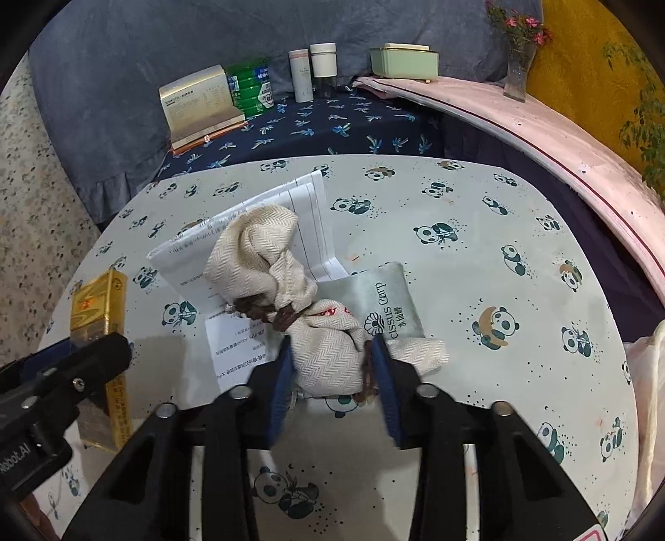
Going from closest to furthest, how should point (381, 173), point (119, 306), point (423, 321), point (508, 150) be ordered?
point (119, 306), point (423, 321), point (381, 173), point (508, 150)

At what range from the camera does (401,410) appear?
70 millimetres

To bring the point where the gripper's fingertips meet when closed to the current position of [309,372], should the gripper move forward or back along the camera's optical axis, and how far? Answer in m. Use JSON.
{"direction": "back", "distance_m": 0.022}

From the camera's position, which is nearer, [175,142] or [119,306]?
[119,306]

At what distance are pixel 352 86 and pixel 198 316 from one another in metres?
0.880

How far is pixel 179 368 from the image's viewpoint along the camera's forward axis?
14.6 cm

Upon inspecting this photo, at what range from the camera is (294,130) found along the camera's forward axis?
487 millimetres

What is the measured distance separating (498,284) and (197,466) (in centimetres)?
23.4

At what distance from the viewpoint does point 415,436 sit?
0.201 feet

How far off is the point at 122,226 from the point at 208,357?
31.4cm

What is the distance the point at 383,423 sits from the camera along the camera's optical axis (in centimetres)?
11.8

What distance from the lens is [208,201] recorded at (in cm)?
27.8

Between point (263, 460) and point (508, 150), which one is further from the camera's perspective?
point (508, 150)

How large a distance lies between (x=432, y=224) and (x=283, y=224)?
0.471ft

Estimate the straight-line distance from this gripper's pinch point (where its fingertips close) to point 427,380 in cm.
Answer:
5.5

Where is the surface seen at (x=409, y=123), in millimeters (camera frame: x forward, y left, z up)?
(527, -183, 382)

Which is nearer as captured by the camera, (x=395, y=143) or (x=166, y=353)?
(x=166, y=353)

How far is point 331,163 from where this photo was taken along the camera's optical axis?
0.973ft

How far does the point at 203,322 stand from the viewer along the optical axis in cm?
16.9

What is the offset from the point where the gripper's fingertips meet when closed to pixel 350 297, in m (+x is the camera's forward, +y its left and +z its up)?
(0.030, -0.009, 0.026)

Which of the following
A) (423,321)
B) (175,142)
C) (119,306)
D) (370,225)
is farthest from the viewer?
(175,142)

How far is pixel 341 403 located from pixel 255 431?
7.4 cm

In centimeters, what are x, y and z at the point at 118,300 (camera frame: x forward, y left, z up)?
(9.6, 10.9, -1.0)

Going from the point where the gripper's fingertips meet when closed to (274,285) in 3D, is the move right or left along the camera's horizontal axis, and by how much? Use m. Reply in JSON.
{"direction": "left", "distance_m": 0.028}

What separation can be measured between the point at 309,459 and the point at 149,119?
0.875 meters

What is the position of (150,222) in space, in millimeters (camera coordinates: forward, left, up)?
(278, 249, 77)

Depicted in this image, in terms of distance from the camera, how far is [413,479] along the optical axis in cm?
9.6
